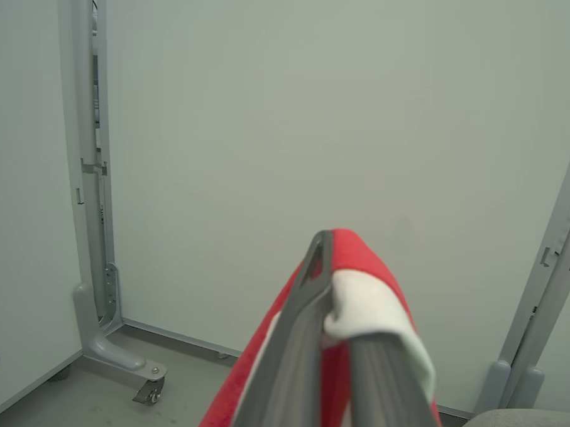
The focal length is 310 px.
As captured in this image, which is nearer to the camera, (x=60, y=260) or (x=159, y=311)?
(x=60, y=260)

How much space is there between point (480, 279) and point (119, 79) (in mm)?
880

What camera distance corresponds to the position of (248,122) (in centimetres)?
64.9

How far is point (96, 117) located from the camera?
72.1 centimetres

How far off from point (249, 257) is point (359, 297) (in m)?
0.662

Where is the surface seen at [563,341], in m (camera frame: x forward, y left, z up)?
(0.548, -0.568, -0.264)

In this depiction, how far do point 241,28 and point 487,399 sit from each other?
93.3 centimetres

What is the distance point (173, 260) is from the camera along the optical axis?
80.3 cm

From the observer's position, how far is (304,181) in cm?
64.6

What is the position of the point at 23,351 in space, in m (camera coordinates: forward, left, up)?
(0.643, 0.513, -0.272)

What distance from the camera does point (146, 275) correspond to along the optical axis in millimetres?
842

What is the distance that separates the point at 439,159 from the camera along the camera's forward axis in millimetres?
554

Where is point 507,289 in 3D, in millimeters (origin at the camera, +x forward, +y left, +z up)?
(565, -449, -154)

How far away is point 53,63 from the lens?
1.916ft

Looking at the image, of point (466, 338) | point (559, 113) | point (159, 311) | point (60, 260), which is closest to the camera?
point (559, 113)

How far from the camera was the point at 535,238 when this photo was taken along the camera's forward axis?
53.0cm

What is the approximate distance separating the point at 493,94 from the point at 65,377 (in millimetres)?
1135

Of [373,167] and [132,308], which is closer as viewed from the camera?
[373,167]

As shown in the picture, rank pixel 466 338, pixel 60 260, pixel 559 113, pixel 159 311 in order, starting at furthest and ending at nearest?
pixel 159 311 → pixel 60 260 → pixel 466 338 → pixel 559 113

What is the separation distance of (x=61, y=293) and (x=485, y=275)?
2.916 feet

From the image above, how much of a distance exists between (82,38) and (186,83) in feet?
0.660

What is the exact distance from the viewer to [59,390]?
76.0cm
